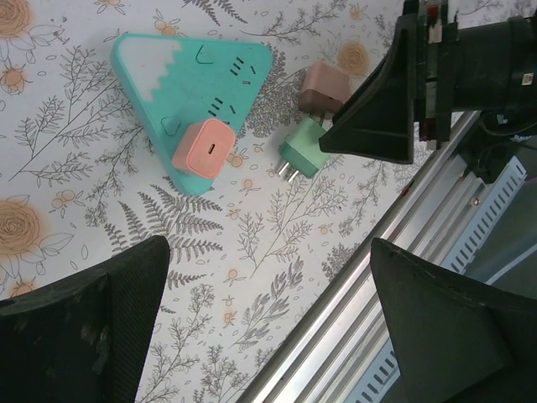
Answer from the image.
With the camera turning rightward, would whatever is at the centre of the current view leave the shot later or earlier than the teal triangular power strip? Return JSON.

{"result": "later"}

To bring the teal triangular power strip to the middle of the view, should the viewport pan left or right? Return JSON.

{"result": "left"}

